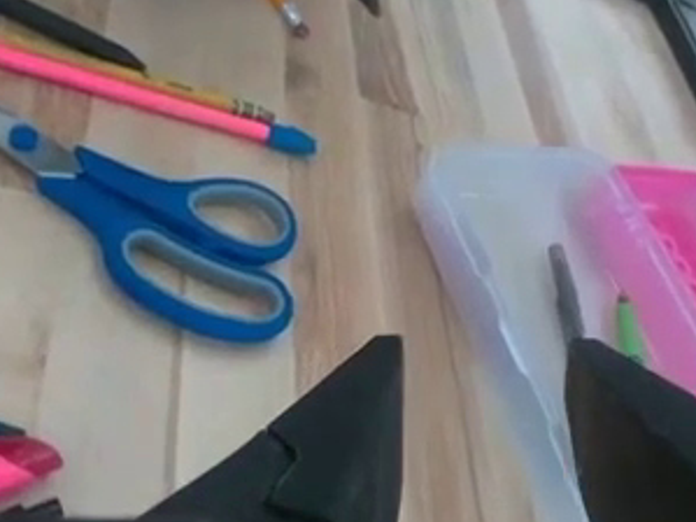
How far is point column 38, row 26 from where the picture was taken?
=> 12.7 in
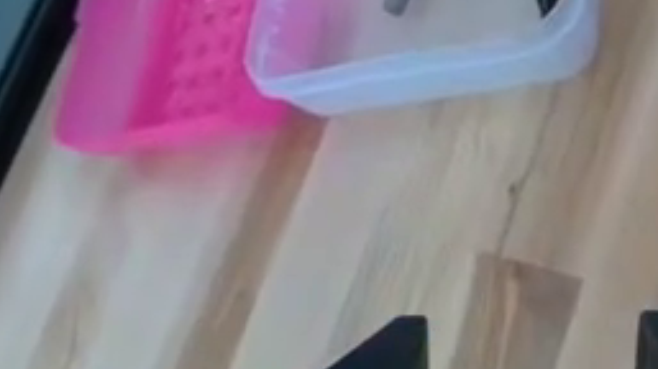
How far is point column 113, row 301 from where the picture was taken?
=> 15.4 in
